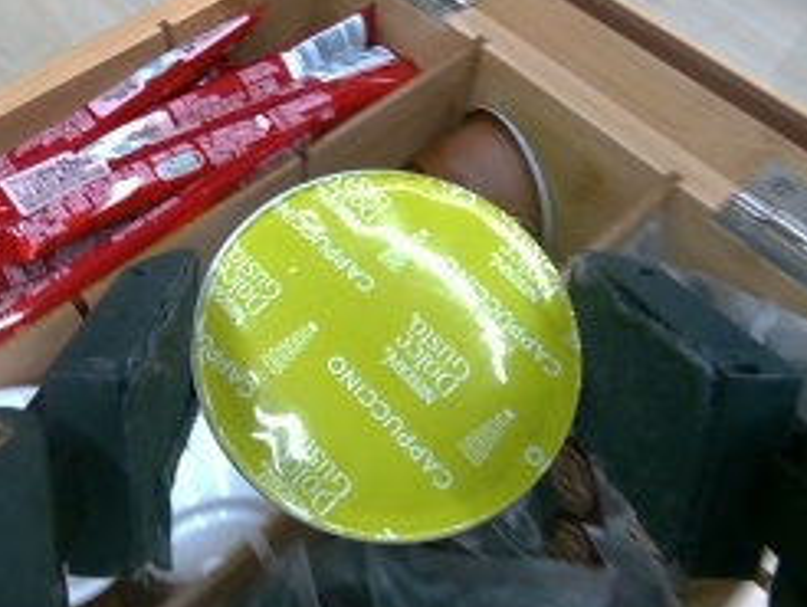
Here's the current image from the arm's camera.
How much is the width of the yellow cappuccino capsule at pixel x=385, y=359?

It measures about 4.6 cm.

